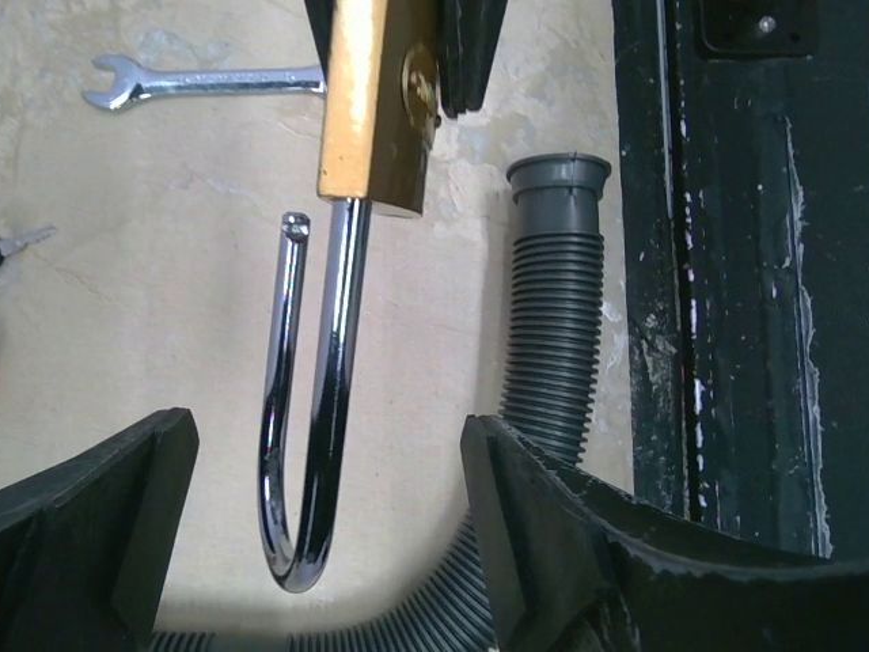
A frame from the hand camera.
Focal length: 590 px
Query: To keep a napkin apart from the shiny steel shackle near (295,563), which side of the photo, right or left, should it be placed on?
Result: right
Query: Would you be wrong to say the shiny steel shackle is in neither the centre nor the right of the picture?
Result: no
